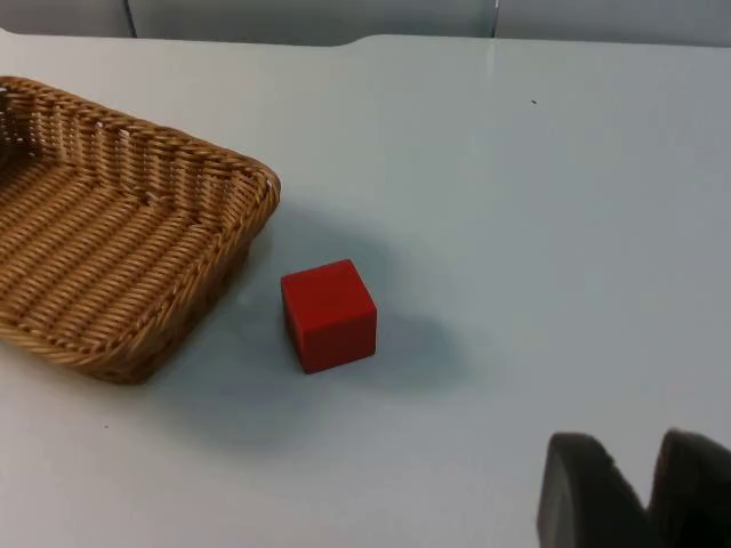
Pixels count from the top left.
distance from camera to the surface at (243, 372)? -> Close to 463 millimeters.
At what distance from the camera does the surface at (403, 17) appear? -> I'd estimate 797 millimeters.
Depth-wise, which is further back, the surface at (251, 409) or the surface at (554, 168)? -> The more distant is the surface at (554, 168).
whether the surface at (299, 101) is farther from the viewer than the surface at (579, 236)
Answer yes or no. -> Yes
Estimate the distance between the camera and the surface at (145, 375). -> The depth is 457 millimeters.
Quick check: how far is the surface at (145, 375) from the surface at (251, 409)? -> Around 75 millimeters.
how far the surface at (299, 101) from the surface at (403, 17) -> The distance is about 204 millimeters.
